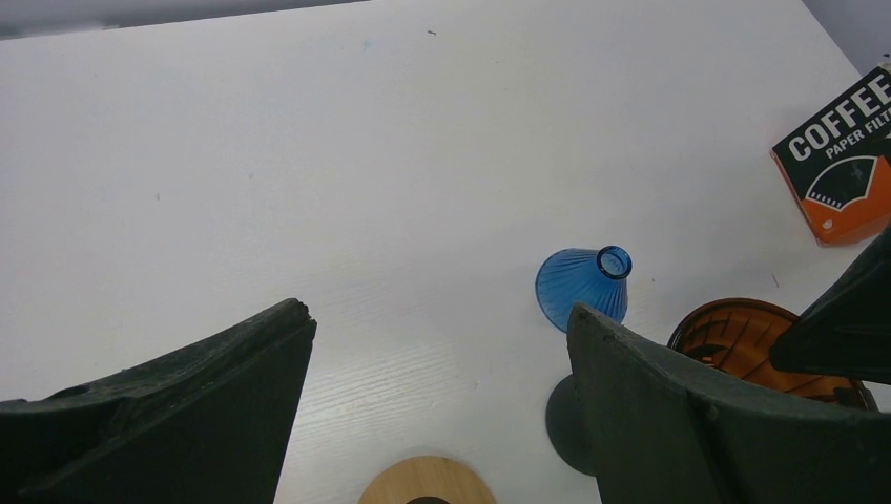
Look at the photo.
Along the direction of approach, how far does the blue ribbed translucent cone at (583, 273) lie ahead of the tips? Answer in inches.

Close to 6.4 in.

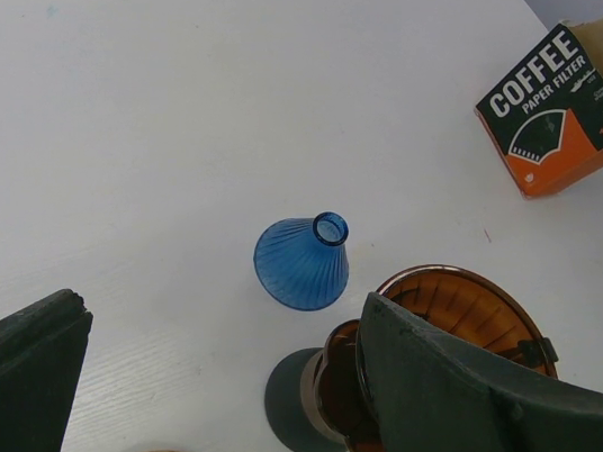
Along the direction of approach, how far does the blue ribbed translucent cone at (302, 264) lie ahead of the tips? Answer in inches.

Close to 6.9 in.

